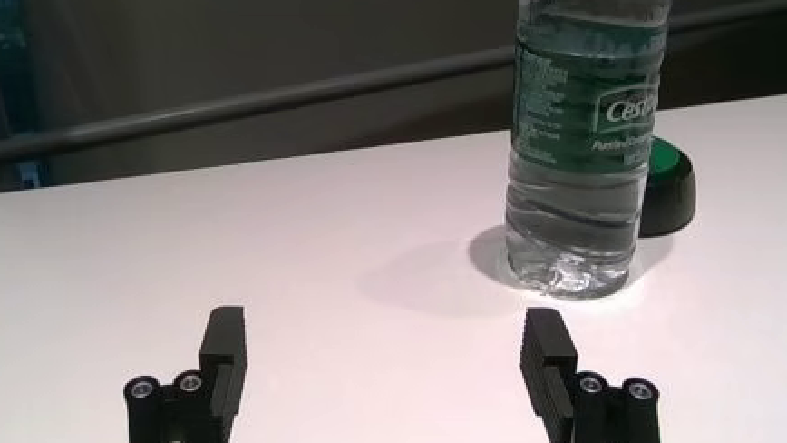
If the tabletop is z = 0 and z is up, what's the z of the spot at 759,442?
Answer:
0 mm
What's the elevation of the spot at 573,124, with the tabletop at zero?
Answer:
94 mm
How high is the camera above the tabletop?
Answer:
209 mm
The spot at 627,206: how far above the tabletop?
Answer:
56 mm
